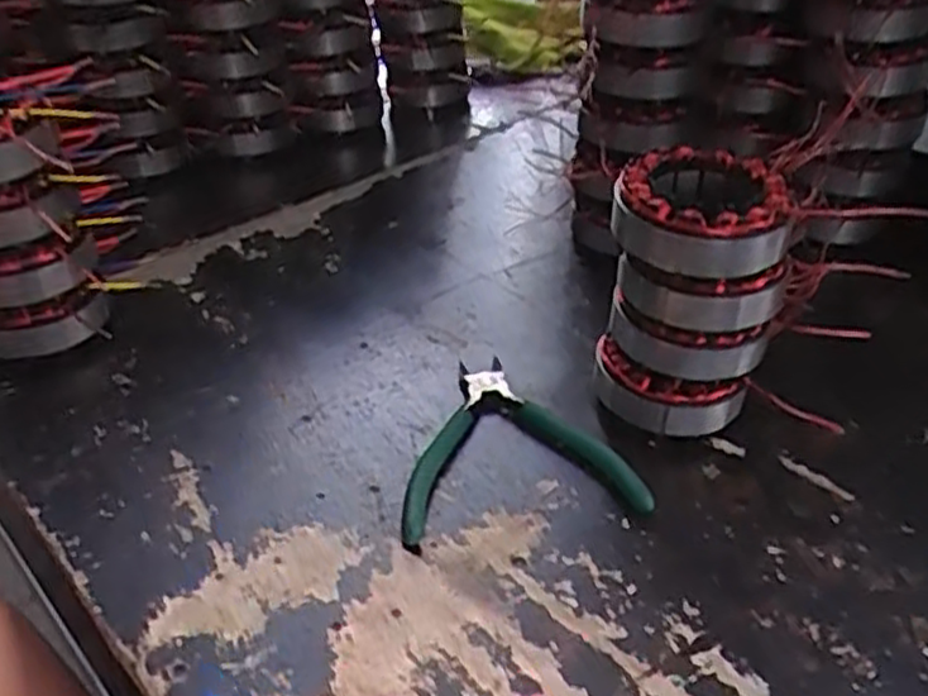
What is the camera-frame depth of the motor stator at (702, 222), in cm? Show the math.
Edges: (612, 210), (794, 210)
Physical size parallel to the image plane ≈ 9.4 cm
Size in pixels = 794 − 612 = 182 px
Focal length ≈ 850 px
Depth = focal length × physical size / size in pixels = 850 × 9.4 / 182 = 43.9 cm
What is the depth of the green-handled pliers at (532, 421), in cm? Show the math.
Edges: (404, 497), (654, 498)
Physical size parallel to the image plane ≈ 14.4 cm
Size in pixels = √((654 − 404)² + (498 − 497)²) = 250 px
Depth = focal length × physical size / size in pixels = 850 × 14.4 / 250 = 49.0 cm
